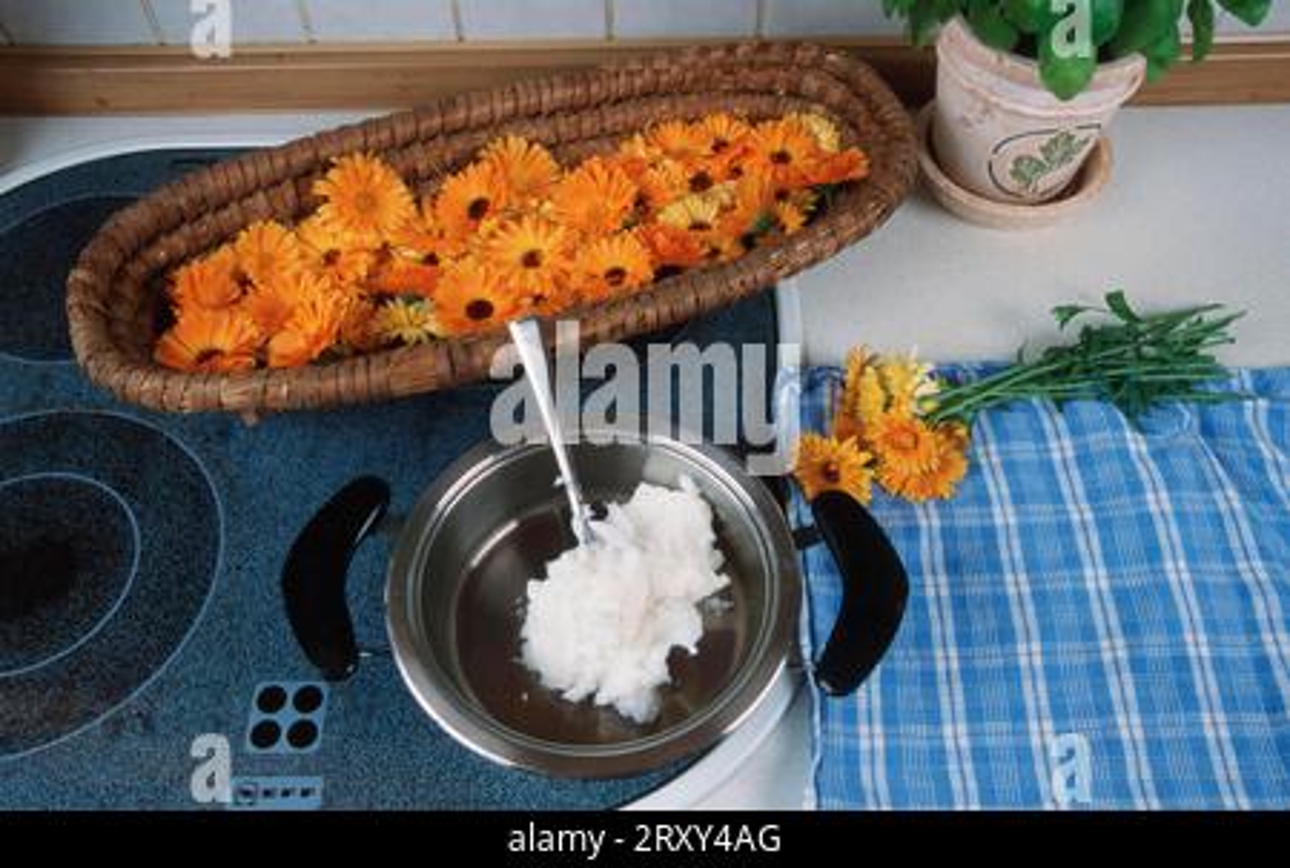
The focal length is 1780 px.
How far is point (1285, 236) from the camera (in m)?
1.117
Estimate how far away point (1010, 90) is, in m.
1.018
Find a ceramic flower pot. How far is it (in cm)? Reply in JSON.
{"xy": [1016, 118], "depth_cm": 103.0}
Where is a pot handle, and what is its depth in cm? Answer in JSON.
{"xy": [331, 574], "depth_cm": 90.1}
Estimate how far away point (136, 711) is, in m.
0.935
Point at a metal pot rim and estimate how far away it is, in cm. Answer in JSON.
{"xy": [591, 754], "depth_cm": 86.0}
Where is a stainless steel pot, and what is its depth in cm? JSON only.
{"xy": [514, 548], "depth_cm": 98.9}
